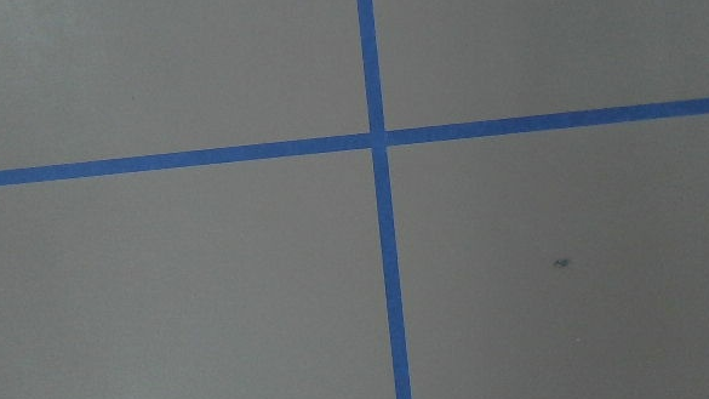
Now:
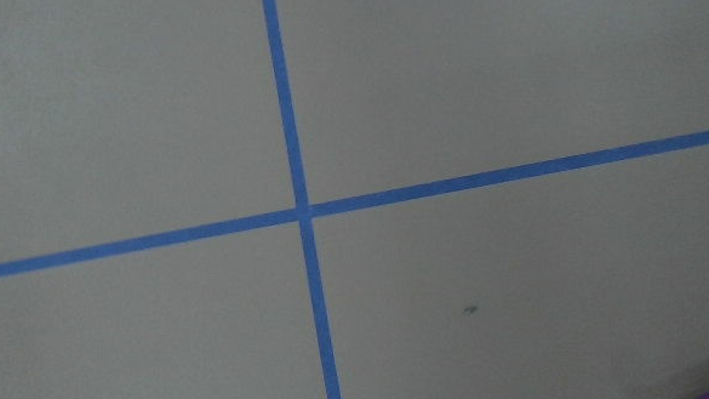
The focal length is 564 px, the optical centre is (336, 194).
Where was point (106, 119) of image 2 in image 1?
[153, 12]
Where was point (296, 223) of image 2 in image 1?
[368, 150]
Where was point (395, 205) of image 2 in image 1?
[485, 139]
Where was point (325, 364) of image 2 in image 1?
[390, 311]
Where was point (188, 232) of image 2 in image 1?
[244, 151]
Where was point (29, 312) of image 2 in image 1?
[58, 229]
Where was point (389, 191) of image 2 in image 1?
[479, 121]
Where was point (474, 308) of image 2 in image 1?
[563, 262]
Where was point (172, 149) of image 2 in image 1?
[230, 54]
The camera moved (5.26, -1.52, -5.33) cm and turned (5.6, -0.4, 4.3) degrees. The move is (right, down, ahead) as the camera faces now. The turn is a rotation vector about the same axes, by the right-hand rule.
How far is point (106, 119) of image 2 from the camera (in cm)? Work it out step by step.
Match in image 1: (153, 12)
Lens distortion: small
With the camera's turn undone = (153, 12) rotated by (-5.6, 0.4, -4.3) degrees = (151, 85)
Shift in x = 151 - 106 = 45 px
Pixels from centre = 151 - 336 = -185 px
Depth = (focal length * move right - pixels from centre * move ahead) / shift = (564 * 5.26 - (-185) * (-5.33)) / 45 = (2966.64 - 986.05) / 45 = 1980.59 / 45 = 44.0 cm
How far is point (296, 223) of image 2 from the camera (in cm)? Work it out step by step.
Match in image 1: (368, 150)
Lens distortion: small
With the camera's turn undone = (368, 150) rotated by (-5.6, 0.4, -4.3) degrees = (371, 203)
Shift in x = 371 - 296 = 75 px
Pixels from centre = 371 - 336 = 35 px
Depth = (focal length * move right - pixels from centre * move ahead) / shift = (564 * 5.26 - 35 * (-5.33)) / 75 = (2966.64 - (-186.55)) / 75 = 3153.19 / 75 = 42.0 cm
